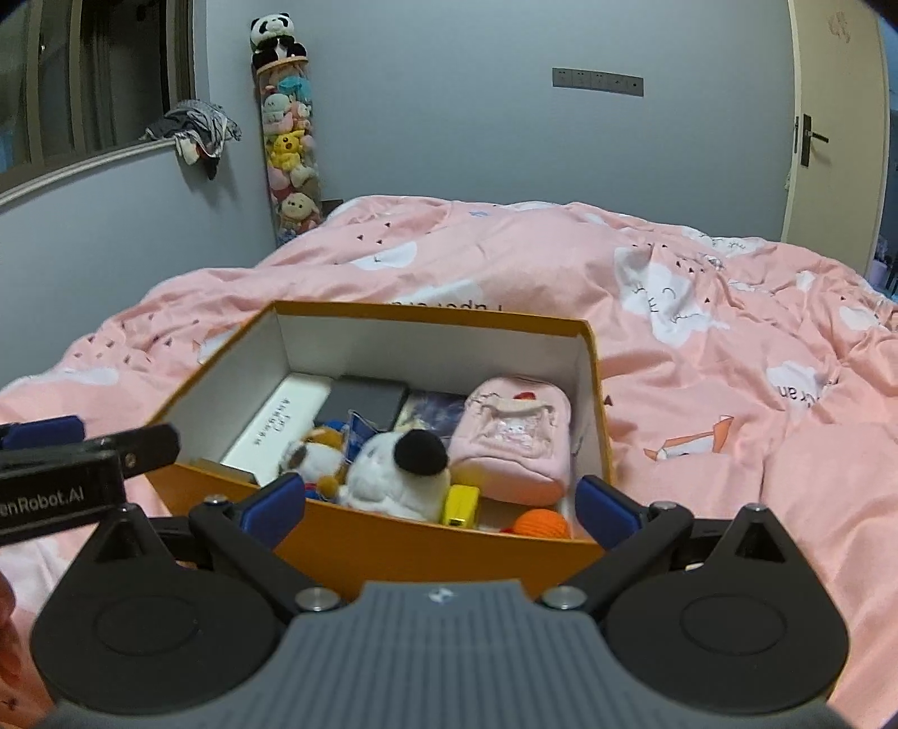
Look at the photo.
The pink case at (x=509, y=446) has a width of 3.5 inches.
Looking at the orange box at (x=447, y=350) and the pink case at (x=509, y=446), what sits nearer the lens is the pink case.
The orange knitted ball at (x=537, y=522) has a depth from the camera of 10.5 inches.
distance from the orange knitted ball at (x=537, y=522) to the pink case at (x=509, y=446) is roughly 2.4 inches
